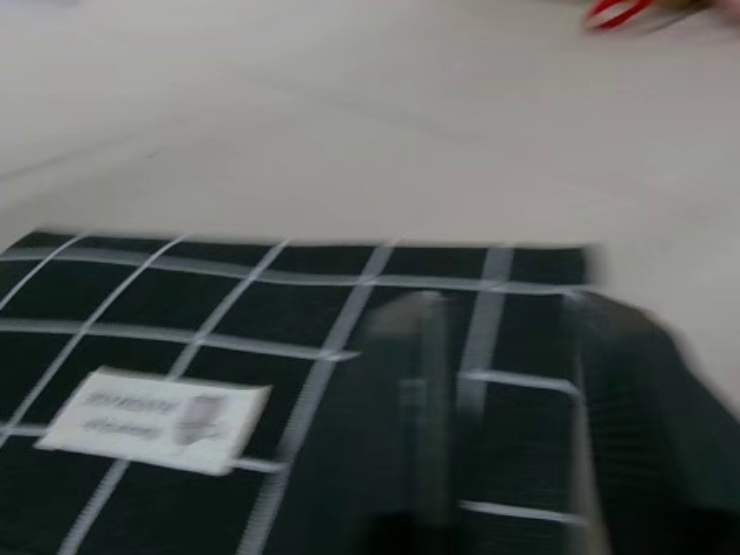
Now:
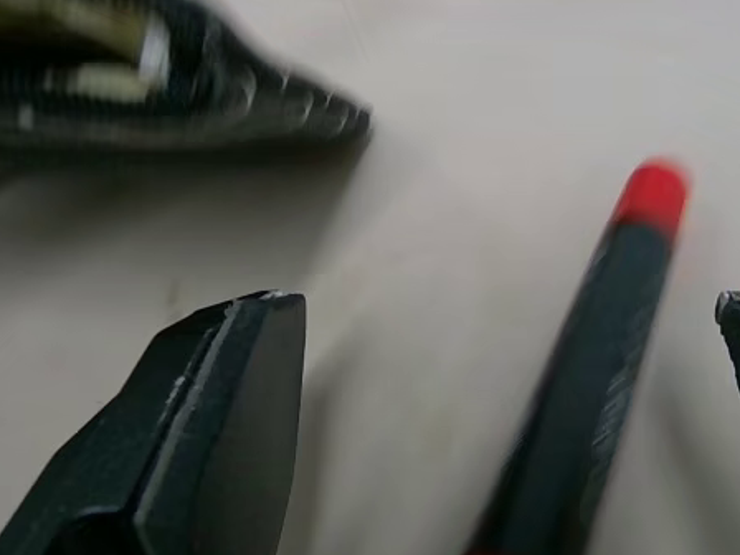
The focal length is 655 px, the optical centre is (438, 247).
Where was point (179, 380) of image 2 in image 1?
on the gripper
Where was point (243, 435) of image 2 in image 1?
on the gripper
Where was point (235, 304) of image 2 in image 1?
on the gripper
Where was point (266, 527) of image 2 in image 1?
on the gripper
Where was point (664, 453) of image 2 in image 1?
out of view
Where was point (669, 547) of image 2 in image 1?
out of view
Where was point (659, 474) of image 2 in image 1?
out of view
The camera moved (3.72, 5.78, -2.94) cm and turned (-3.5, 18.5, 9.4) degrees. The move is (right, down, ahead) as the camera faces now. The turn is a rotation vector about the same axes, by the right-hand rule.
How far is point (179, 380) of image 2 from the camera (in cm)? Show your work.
In image 1: it moves with the camera, so can't triangulate
Depth ≈ 6.6 cm
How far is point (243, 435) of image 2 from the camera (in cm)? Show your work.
In image 1: it moves with the camera, so can't triangulate
Depth ≈ 6.8 cm
